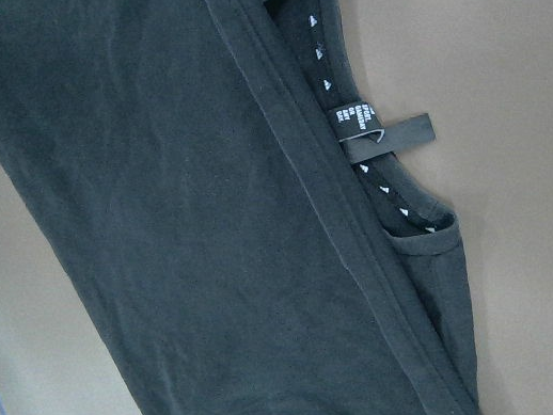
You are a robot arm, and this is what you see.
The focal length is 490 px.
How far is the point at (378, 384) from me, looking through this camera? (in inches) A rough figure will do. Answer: 14 inches.
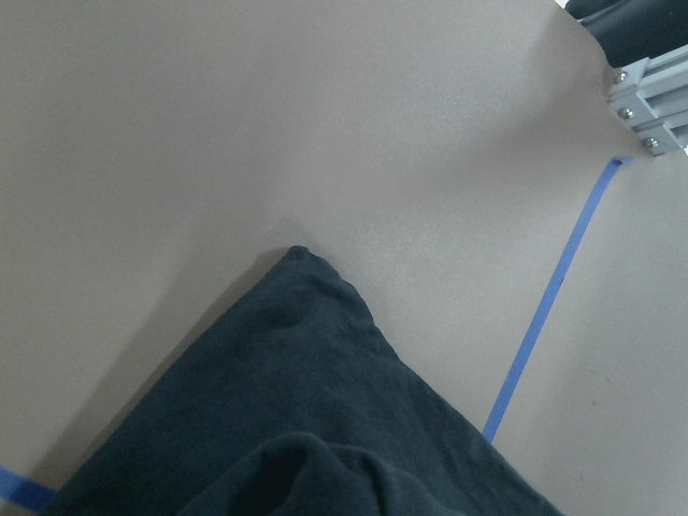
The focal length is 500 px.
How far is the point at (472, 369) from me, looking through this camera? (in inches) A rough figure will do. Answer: 12 inches.
